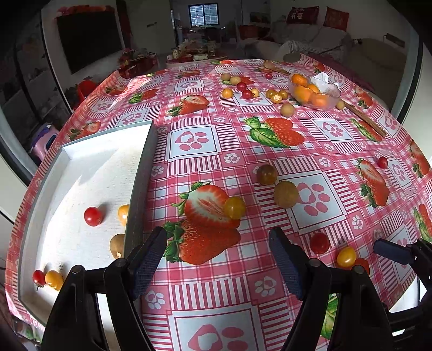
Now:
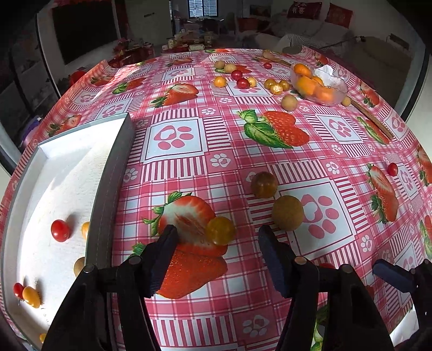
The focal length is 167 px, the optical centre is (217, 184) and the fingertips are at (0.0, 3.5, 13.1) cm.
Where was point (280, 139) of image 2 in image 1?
[279, 141]
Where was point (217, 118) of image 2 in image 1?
[227, 125]
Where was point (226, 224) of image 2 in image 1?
[238, 203]
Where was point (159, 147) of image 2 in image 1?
[180, 148]
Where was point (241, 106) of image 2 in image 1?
[246, 114]
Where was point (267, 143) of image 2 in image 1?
[269, 144]
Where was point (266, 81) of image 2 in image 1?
[267, 91]
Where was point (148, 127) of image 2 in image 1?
[168, 133]
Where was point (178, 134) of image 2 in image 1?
[196, 138]
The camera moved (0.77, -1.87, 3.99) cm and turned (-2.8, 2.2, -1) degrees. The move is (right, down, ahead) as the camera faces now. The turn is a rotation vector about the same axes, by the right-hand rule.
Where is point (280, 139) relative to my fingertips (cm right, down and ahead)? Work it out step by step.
In image 1: (279, 141)
Lens distortion: small
Without the rotation = (279, 141) rotated by (2.8, -2.2, 1) degrees = (273, 134)
Disparity in x = 273 - 280 = -7 px, too small to triangulate
Depth ~ 18.2 cm
Right of the camera ~ 7.4 cm
Down from the camera ~ -5.3 cm
Offset = (right, down, depth) - fingertips = (7.4, -5.3, 18.2) - (0.0, 3.5, 13.1) = (7.4, -8.8, 5.1) cm
Between the fingers? no
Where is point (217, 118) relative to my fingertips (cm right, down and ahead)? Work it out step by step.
In image 1: (227, 125)
Lens distortion: small
Without the rotation = (227, 125) rotated by (2.8, -2.2, 1) degrees = (222, 116)
Disparity in x = 222 - 217 = 5 px, too small to triangulate
Depth ~ 20.6 cm
Right of the camera ~ 0.0 cm
Down from the camera ~ -8.7 cm
Offset = (right, down, depth) - fingertips = (0.0, -8.7, 20.6) - (0.0, 3.5, 13.1) = (0.0, -12.2, 7.5) cm
Between the fingers? no
